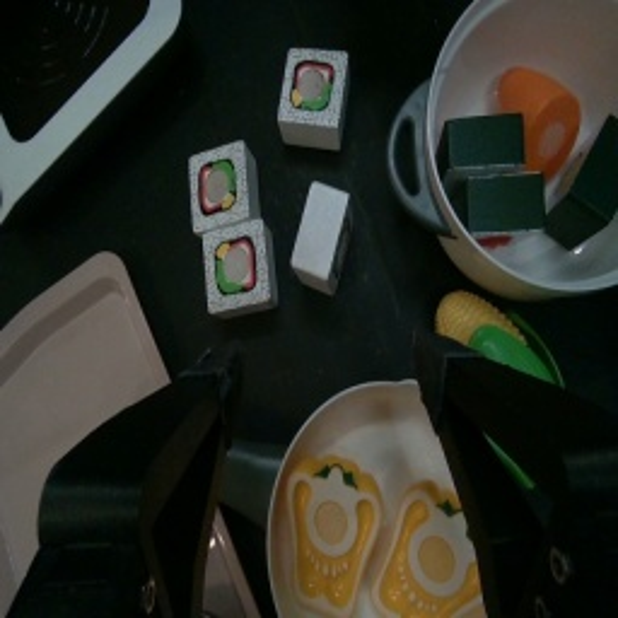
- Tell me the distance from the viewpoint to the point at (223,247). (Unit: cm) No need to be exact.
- 22 centimetres
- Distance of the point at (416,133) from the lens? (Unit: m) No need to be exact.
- 0.18 metres
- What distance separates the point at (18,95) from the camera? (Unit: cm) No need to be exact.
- 24 centimetres
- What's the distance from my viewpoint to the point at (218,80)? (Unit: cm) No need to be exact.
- 26 centimetres
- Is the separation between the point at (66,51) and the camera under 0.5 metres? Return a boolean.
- True
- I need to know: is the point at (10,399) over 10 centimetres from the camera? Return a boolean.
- True
